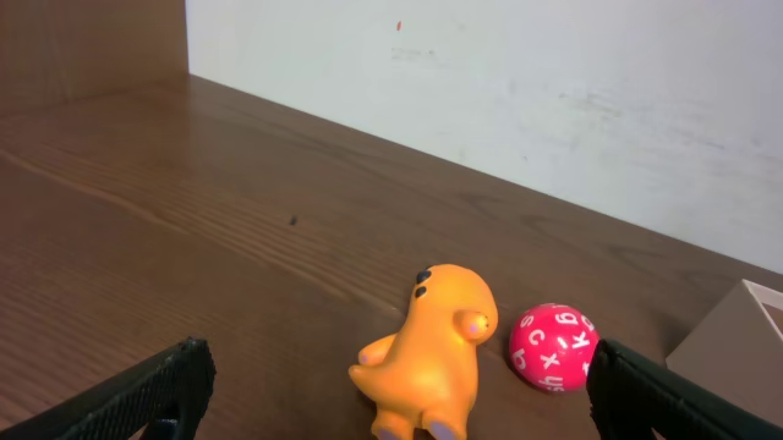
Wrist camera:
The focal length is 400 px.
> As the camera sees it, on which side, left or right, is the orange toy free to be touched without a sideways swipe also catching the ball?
left
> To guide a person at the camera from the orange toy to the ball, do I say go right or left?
right
